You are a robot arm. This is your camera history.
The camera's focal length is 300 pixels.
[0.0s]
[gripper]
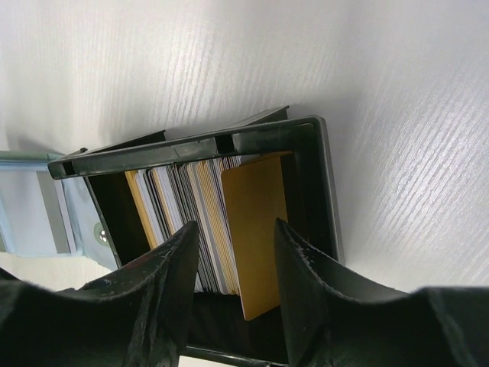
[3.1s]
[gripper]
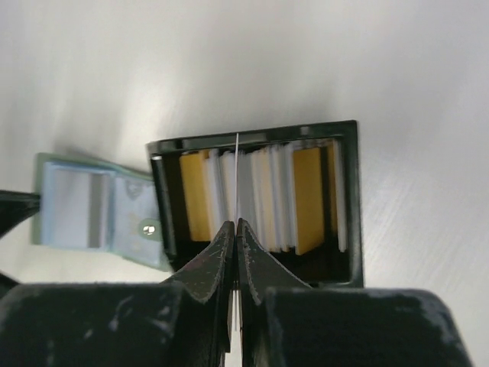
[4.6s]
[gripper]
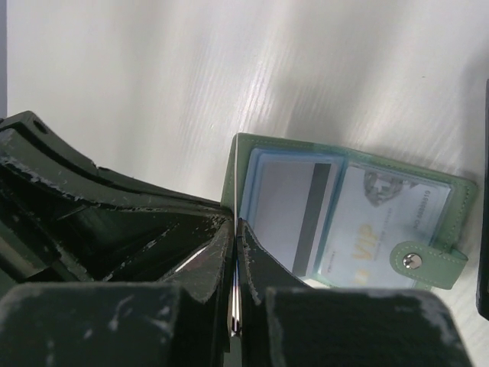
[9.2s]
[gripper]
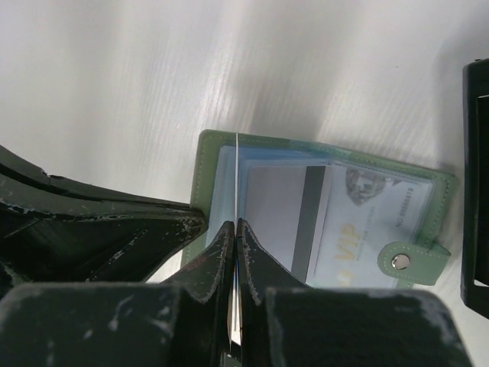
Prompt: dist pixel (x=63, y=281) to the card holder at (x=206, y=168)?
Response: Close to 0.085 m.

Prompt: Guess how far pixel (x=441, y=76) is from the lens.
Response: About 0.160 m.

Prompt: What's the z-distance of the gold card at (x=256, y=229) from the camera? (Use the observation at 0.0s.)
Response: The depth is 0.150 m.

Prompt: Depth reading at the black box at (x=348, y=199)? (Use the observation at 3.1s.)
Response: Around 0.215 m.

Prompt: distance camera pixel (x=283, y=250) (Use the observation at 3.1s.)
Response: That's 0.251 m.

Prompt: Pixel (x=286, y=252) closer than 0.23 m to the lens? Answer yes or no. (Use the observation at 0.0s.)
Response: yes

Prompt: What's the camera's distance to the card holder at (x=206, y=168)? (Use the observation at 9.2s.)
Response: The camera is 0.161 m from the card holder at (x=206, y=168).

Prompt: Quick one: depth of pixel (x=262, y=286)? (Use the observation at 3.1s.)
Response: 0.073 m or so.

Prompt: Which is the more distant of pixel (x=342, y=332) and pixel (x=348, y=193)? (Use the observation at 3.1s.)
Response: Pixel (x=348, y=193), it's more distant.

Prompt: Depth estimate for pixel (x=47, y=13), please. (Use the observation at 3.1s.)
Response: It's 0.306 m away.

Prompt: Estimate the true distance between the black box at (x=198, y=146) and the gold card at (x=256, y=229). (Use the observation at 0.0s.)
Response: Around 0.053 m, point to point.

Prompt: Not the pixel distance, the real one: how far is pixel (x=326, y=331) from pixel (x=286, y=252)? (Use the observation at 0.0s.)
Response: Looks like 0.048 m.

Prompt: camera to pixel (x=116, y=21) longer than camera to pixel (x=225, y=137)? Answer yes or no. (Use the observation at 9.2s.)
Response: yes

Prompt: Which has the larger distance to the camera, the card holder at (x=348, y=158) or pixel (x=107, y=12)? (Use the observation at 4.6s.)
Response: Pixel (x=107, y=12), it's more distant.

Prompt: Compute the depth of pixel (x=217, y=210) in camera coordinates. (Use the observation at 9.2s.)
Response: About 0.170 m from the camera.

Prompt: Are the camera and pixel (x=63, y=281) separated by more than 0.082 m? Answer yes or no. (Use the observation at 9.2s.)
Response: yes

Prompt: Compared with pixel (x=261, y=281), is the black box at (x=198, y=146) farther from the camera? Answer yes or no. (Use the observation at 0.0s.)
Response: no

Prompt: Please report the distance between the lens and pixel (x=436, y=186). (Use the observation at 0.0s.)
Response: Somewhere near 0.160 m.

